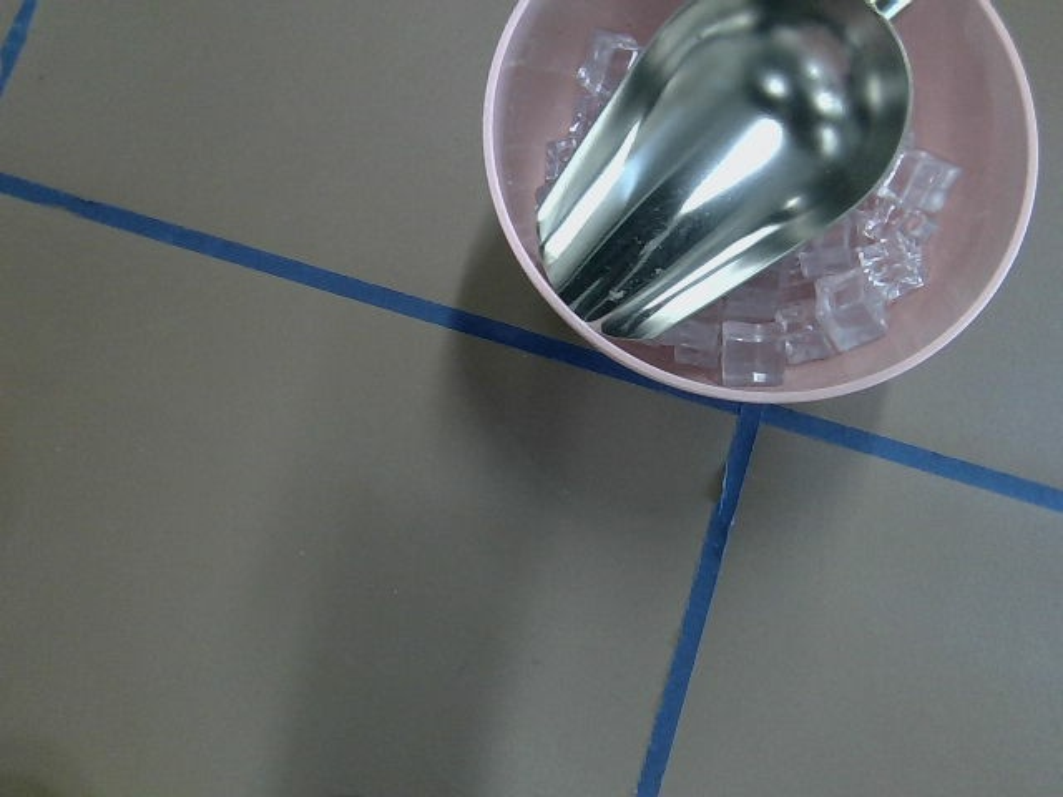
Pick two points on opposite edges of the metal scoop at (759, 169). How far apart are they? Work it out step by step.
True size ≈ 9.6 cm
Edge pixels: (629, 74), (831, 222)
Apparent size = √((831 - 629)² + (222 - 74)²) = 250 px
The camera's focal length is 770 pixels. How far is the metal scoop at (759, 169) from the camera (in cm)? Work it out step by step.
Depth = focal length · true size / apparent size = 770 · 9.6 / 250 = 29.6 cm
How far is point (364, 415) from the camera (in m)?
0.360
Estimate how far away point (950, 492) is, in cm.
35.5
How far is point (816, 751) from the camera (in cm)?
34.0
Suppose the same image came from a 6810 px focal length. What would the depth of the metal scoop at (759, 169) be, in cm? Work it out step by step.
Depth = focal length · true size / apparent size = 6810 · 9.6 / 250 = 261.5 cm
